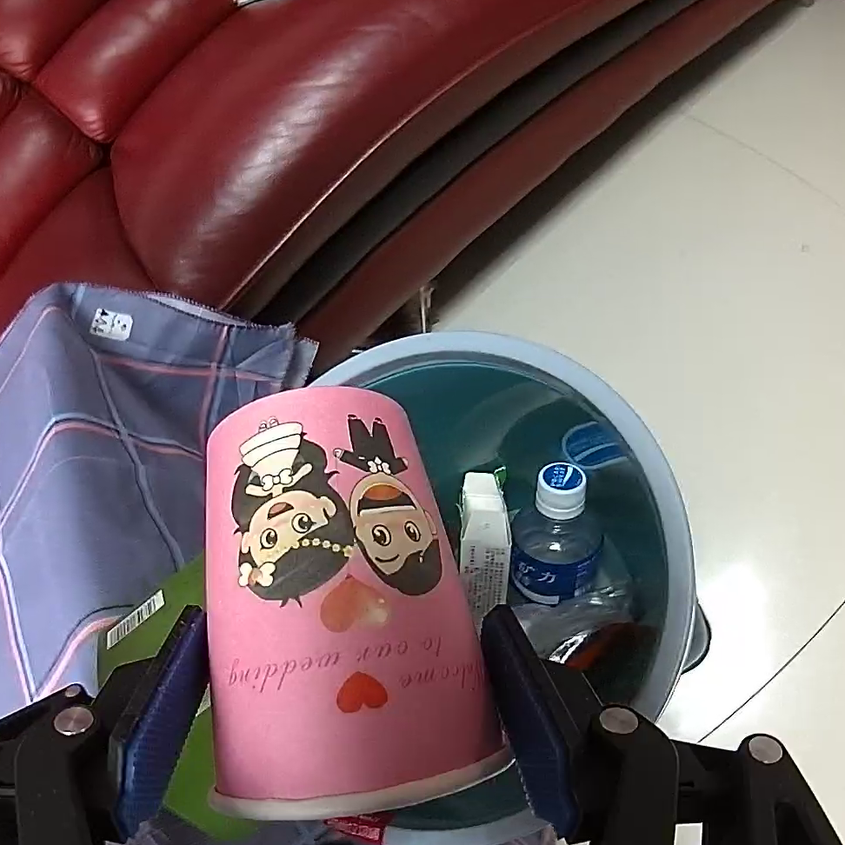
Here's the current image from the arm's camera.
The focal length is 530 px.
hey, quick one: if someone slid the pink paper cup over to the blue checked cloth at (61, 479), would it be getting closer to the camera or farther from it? farther
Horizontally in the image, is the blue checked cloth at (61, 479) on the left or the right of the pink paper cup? left
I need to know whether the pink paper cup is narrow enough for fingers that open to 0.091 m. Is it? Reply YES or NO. YES
